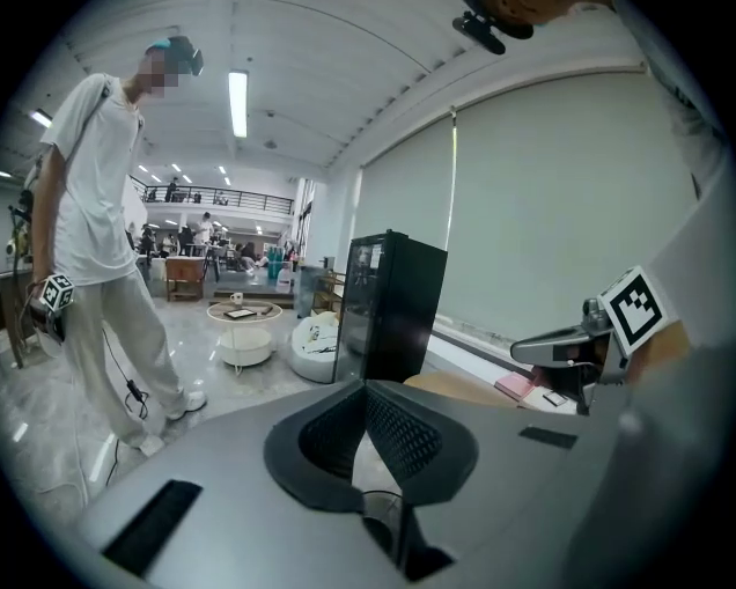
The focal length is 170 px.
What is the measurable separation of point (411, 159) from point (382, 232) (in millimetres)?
906

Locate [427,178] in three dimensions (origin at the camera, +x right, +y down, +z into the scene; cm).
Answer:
(57.5, -111.3, 146.9)

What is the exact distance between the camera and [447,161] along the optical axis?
4.188 ft

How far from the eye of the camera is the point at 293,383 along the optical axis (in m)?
1.138

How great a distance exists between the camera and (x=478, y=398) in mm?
589

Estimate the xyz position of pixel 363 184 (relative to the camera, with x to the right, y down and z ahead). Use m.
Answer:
(-0.057, -1.743, 2.515)

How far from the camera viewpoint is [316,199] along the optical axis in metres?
3.962

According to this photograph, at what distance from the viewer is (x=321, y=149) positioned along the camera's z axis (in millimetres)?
2556

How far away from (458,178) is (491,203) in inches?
15.03

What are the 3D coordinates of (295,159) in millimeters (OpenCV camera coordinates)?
(-1419, -2708, 2835)

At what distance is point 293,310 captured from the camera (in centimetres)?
288.9

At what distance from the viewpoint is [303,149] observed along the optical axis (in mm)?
2525

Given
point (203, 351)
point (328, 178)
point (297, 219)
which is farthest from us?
point (297, 219)

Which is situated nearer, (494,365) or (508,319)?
(508,319)

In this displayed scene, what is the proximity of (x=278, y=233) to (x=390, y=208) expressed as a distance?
4761 mm

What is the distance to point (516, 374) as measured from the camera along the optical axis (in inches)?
33.03

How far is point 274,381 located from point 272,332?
0.920 m

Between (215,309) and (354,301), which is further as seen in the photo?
(215,309)

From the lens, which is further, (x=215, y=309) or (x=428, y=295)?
(x=215, y=309)

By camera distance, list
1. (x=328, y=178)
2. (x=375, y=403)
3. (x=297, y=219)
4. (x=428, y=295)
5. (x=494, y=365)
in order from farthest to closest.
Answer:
(x=297, y=219) > (x=328, y=178) > (x=494, y=365) > (x=428, y=295) > (x=375, y=403)

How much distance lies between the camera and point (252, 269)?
198.00 inches

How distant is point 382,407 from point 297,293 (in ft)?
9.221

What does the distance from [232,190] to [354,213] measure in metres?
4.466
